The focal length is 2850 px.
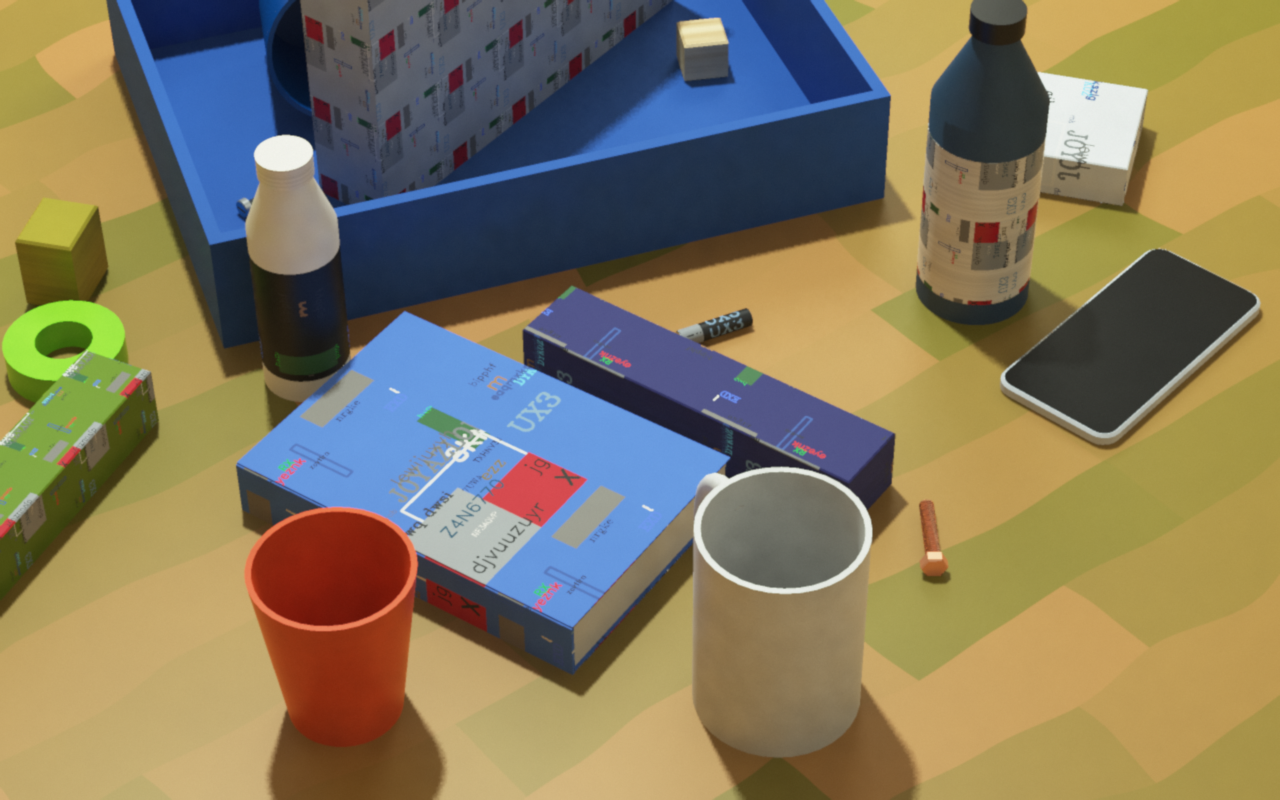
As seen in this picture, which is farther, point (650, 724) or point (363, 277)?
point (363, 277)

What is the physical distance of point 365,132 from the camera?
1628mm

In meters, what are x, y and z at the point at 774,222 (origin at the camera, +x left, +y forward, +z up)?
(-0.079, 1.670, 0.104)

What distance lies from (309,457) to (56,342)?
0.655ft

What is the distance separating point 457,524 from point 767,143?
327mm

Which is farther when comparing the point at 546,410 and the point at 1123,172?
the point at 1123,172

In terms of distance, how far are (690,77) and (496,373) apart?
1.064ft

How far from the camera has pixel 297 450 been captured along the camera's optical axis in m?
1.48

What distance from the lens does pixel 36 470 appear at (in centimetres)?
146.5

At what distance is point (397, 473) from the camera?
4.814 feet

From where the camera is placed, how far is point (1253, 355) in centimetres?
158.2

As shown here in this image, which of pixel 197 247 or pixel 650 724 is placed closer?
pixel 650 724

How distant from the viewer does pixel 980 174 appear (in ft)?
5.02

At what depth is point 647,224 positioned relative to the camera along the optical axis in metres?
1.64

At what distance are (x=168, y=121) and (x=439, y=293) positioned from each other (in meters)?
0.18

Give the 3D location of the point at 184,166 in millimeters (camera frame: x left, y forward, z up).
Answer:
(255, 1591, 131)

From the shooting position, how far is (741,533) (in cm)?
137.3
